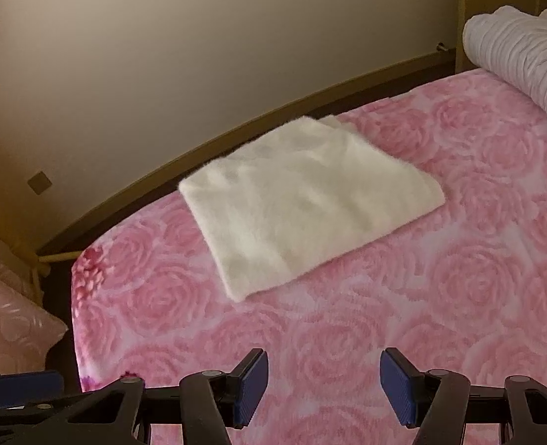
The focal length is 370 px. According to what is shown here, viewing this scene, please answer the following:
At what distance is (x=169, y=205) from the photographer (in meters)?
0.64

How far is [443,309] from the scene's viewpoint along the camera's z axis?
0.39 meters

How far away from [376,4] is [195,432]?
1681 mm

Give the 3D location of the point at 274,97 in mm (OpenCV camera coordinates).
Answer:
(-7, -542, 1538)

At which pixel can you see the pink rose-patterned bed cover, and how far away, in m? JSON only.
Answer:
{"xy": [494, 296], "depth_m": 0.383}

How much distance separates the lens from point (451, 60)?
169.6 centimetres

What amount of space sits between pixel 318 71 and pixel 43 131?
1.15m

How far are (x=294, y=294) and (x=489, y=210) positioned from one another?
0.977ft

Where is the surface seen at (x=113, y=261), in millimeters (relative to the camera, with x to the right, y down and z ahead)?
(-278, 60, 594)

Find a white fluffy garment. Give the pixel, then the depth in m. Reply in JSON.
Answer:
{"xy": [306, 200], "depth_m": 0.520}

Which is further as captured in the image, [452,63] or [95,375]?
[452,63]

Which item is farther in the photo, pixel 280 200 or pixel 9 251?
pixel 9 251

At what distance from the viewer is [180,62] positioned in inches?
49.54

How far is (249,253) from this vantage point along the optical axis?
1.605ft

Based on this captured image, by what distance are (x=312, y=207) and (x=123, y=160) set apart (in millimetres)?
1179

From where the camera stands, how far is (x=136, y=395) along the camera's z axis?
0.08 meters

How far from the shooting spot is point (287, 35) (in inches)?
52.98

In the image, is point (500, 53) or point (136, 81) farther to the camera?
point (136, 81)

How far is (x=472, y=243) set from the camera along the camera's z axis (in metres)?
0.43
